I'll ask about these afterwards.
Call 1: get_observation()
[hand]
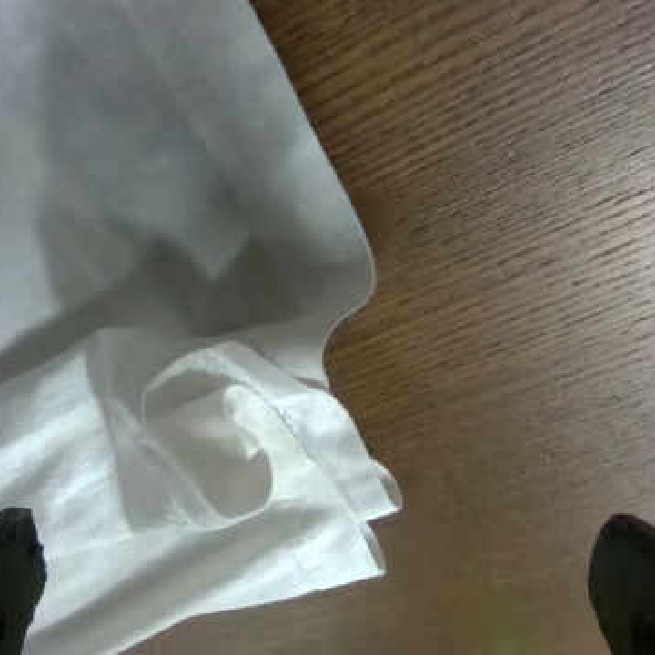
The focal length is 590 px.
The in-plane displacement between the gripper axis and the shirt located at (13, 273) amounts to sixty-six millimetres left and twenty-eight millimetres up.
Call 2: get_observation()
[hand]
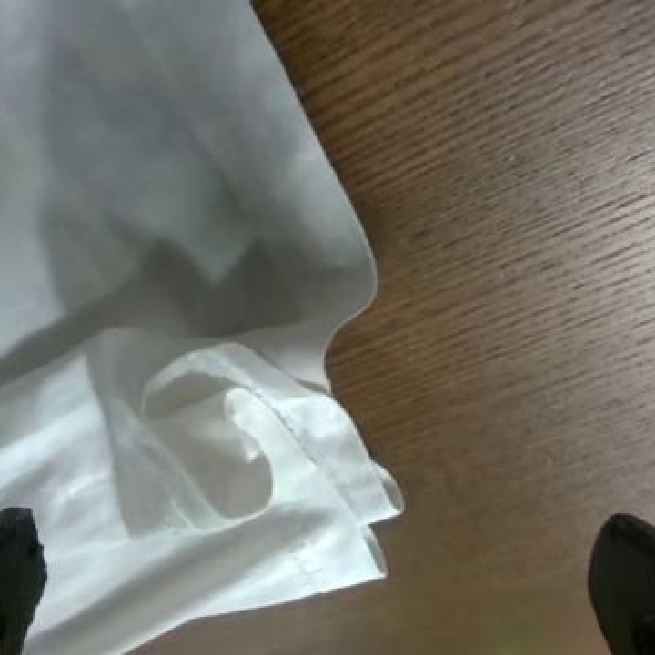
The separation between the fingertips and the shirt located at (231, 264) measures sixty millimetres.
